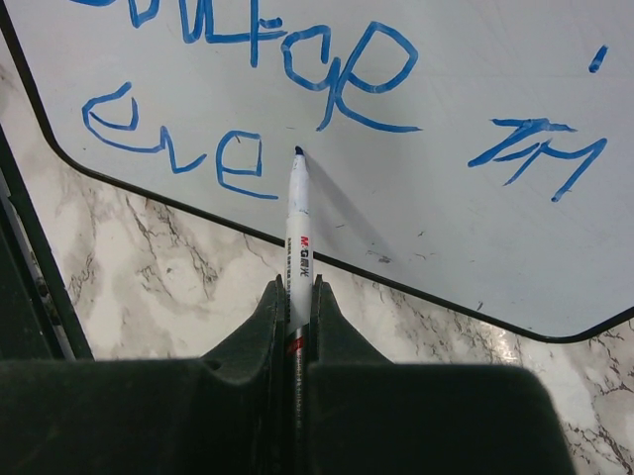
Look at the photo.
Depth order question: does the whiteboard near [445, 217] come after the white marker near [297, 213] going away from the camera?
yes
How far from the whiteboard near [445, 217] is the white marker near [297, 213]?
The white marker near [297, 213] and the whiteboard near [445, 217] sit about 65 millimeters from each other.
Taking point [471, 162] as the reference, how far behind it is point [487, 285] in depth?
In this image, point [487, 285] is behind point [471, 162] by roughly 49 millimeters.
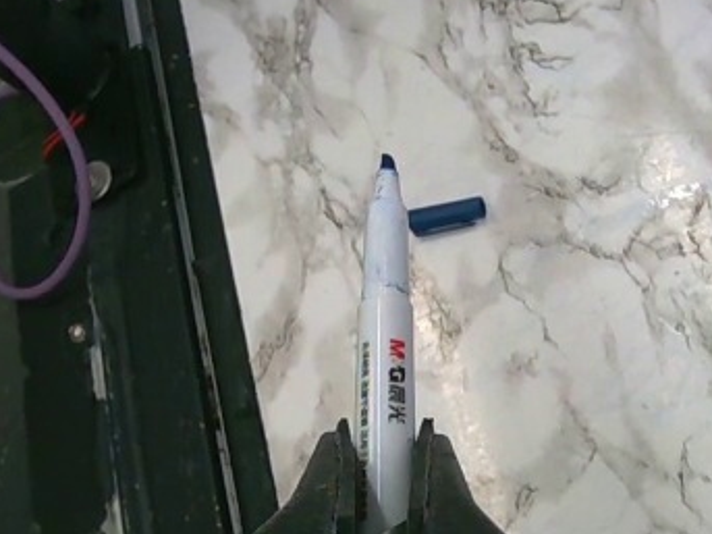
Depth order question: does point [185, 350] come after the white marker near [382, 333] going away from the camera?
yes
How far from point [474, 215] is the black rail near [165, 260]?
The black rail near [165, 260] and point [474, 215] sit about 201 millimeters from each other.
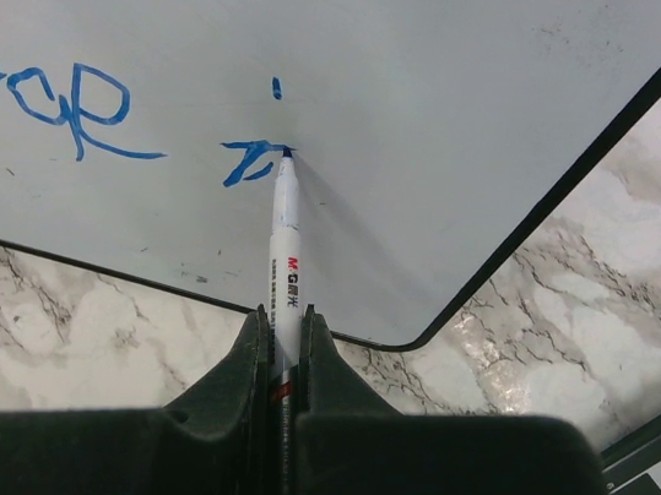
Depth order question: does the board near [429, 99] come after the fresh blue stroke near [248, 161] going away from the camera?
no
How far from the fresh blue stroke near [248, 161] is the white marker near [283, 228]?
The white marker near [283, 228] and the fresh blue stroke near [248, 161] sit about 42 millimeters from each other.
